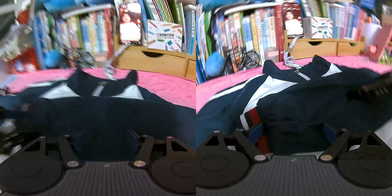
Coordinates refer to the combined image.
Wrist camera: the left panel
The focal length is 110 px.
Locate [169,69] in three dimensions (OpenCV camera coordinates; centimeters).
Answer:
(23.0, -9.6, 31.2)

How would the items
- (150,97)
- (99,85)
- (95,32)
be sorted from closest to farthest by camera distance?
1. (150,97)
2. (99,85)
3. (95,32)

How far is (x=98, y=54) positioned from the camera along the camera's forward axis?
406mm

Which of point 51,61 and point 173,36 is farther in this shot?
point 51,61

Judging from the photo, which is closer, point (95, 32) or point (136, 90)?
point (136, 90)

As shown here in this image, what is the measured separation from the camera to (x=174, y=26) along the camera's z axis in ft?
0.76

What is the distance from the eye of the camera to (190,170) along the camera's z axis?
1.39 inches

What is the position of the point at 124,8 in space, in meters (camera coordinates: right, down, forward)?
(0.081, -0.311, 0.298)

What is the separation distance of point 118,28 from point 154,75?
199 mm

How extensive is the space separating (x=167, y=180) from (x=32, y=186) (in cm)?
6.3

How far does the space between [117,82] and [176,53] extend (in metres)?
0.22

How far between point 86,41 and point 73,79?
21.3cm

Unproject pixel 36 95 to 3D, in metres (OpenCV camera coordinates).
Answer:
(-0.178, -0.010, 0.295)

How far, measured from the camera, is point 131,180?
0.134 feet

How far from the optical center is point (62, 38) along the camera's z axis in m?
0.42

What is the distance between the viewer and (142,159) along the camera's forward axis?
0.06 m

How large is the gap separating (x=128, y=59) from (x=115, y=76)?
8.2cm

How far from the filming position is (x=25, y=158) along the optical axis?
5.2cm

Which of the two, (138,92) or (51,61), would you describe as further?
(51,61)

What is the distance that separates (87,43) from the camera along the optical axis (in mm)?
427

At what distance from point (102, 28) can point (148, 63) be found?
0.20m

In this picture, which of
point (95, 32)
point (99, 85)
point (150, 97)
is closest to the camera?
point (150, 97)

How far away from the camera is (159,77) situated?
12.21 inches
